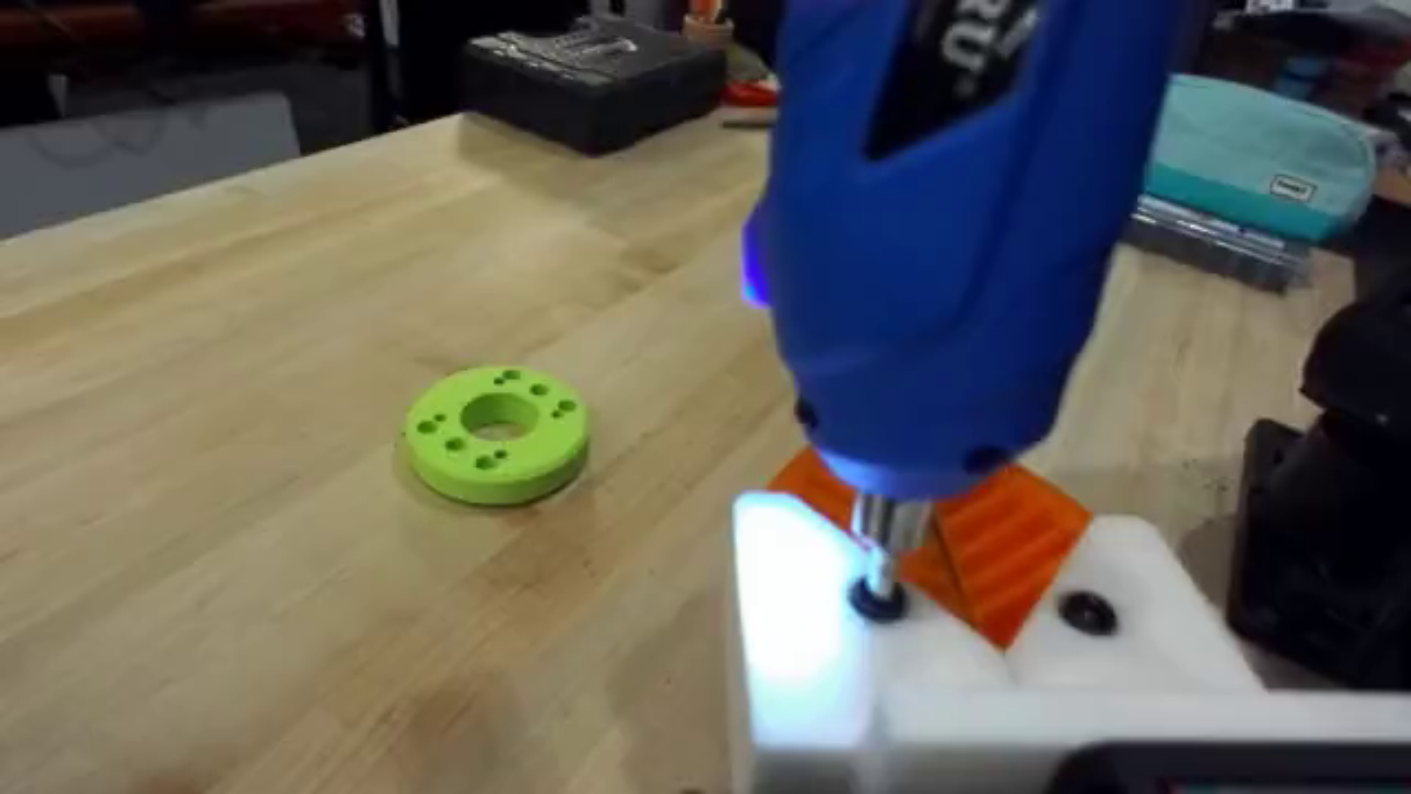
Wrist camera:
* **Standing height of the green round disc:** 21mm
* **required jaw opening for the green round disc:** 86mm
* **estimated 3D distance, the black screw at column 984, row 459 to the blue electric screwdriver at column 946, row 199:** 36mm
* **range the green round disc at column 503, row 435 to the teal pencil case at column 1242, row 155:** 674mm
